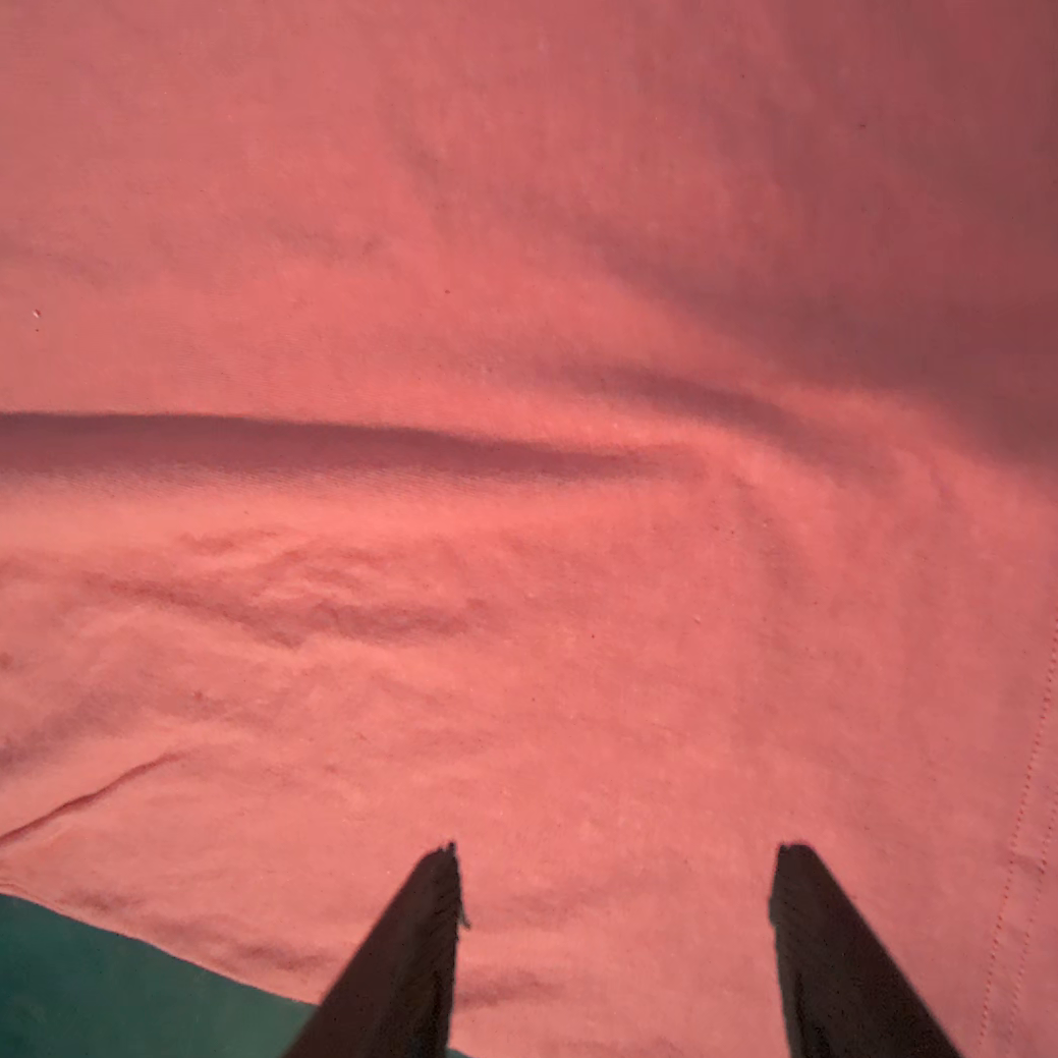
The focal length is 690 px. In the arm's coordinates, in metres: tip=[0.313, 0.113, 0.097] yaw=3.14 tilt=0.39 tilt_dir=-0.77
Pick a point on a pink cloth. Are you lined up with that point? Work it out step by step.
Pink cloth: at (495, 382)
Where the gripper would land: (684, 660)
Error right in the image ≈ -0.048 m
Error up in the image ≈ 0.064 m
Image right, in the arm's axes = (cos(yaw), sin(yaw)) = (cos(3.14), sin(3.14)) = (-1.000, 0.002)
Image up, in the arm's axes = (-sin(yaw), cos(yaw)) = (-0.002, -1.000)
Move = error right * image right + error up * image up = -0.048 * (-1.000, 0.002) + 0.064 * (-0.002, -1.000) = (0.048, -0.064) m
Target = tip + move = (0.313, 0.113) + (0.048, -0.064) = (0.361, 0.049) m
Distance to move = sqrt(0.048^2 + (-0.064)^2) = 0.080 m
Lined up (within 0.02 m)? 0.080 >= 0.02, so no
